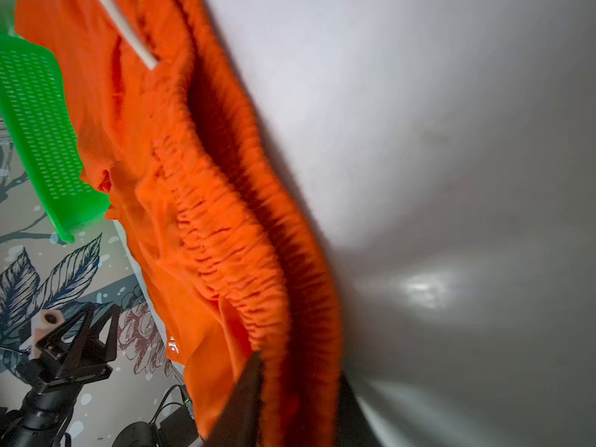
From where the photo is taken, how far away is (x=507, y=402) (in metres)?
0.052

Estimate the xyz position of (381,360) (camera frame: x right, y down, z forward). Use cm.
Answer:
(2.4, 3.8, 7.5)

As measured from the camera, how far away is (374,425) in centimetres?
8.8

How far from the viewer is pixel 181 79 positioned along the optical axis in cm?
7.8

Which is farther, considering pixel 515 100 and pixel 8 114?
pixel 8 114

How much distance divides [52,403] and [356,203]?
1.651ft

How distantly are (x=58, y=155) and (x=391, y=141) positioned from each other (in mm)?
600

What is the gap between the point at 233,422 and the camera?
62 mm

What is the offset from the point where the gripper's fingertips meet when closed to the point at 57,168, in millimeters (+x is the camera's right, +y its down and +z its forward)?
(-425, -141, 337)

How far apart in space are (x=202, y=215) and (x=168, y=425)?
1.824 ft

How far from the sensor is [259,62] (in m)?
0.064

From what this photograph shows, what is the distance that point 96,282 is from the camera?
700mm

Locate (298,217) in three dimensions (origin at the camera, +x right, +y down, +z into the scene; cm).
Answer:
(0.0, -0.2, 7.7)

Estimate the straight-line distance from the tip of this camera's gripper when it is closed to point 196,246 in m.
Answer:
0.054

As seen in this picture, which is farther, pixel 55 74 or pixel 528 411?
pixel 55 74

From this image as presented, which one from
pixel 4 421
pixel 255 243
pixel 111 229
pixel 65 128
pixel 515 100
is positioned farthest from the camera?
pixel 111 229

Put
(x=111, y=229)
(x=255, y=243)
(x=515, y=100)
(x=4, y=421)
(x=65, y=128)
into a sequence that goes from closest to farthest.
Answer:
(x=515, y=100), (x=255, y=243), (x=4, y=421), (x=65, y=128), (x=111, y=229)

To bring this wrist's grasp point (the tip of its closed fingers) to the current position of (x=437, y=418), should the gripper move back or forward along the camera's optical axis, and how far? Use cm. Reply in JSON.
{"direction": "back", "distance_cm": 2.9}

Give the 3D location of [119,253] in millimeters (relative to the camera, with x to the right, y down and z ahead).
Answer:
(-540, 84, 745)

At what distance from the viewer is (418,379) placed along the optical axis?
0.219 ft

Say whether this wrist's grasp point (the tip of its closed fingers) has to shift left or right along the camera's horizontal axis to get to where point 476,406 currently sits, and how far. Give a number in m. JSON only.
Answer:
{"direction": "right", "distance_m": 0.043}

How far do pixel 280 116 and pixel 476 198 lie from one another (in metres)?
0.048

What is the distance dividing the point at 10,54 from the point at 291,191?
0.640 metres

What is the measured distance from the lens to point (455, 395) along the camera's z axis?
60 millimetres

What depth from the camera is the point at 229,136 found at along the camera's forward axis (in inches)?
3.14

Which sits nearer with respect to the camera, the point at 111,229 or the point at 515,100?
the point at 515,100

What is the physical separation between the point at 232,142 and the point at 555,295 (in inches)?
3.18
